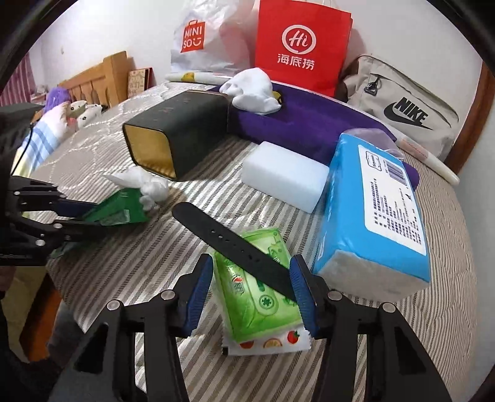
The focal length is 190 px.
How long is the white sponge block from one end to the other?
Around 0.079 m.

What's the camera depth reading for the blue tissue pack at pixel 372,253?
Around 0.093 m.

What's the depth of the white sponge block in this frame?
Around 0.174 m.

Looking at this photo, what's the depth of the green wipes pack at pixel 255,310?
Around 0.101 m.

